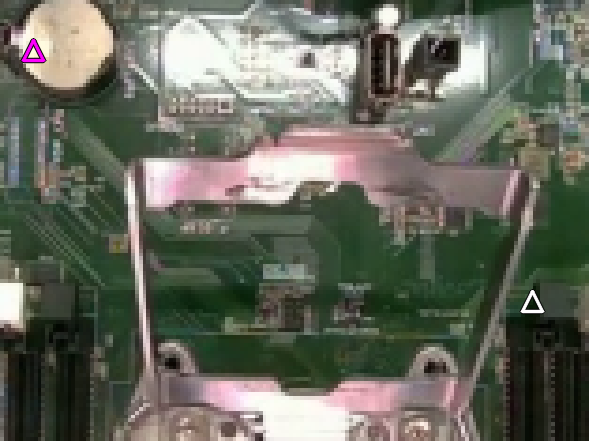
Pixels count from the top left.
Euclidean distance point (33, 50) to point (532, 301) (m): 0.113
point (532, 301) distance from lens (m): 0.152
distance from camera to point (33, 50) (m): 0.157
